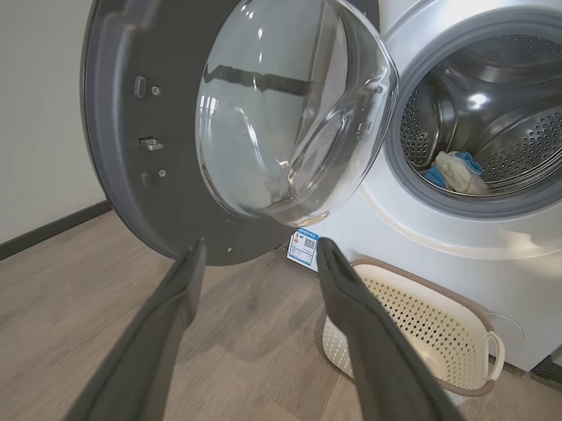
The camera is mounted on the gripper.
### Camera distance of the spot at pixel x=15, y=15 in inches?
22.5

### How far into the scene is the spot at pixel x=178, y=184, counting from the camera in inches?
11.0

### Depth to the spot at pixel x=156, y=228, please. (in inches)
11.1

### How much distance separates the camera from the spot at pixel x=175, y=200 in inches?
11.3

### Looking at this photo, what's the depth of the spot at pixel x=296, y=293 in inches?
30.2

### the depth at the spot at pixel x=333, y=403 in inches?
21.5

